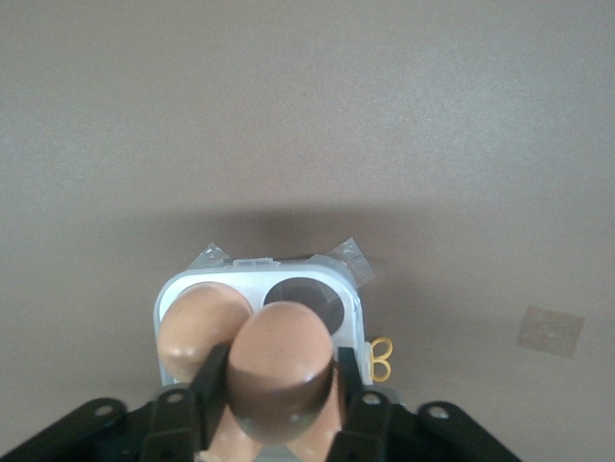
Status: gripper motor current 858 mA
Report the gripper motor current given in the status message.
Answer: 858 mA
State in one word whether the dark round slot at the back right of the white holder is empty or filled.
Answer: Empty
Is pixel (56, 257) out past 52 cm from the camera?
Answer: No.
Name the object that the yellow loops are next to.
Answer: The yellow loops are next to the white egg holder.
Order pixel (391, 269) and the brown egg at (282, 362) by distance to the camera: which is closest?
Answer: brown egg at (282, 362)
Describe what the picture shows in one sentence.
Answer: A black gripper holds a brown egg over a white holder containing other brown eggs, on a plain greyish-beige surface.
